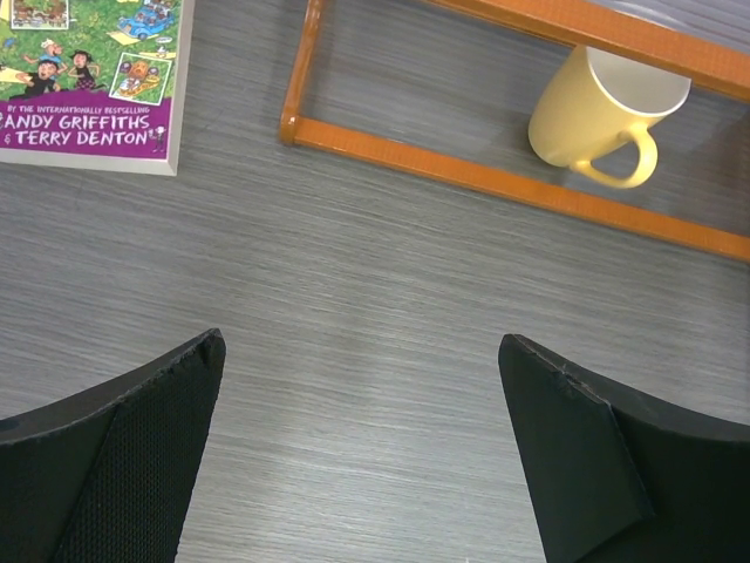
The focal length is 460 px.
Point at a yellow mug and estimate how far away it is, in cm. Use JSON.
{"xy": [602, 100], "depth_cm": 30.3}
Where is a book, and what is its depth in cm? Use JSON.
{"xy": [95, 69], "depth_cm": 34.0}
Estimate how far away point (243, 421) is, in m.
0.334
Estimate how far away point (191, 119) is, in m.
0.369
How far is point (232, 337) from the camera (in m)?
0.344
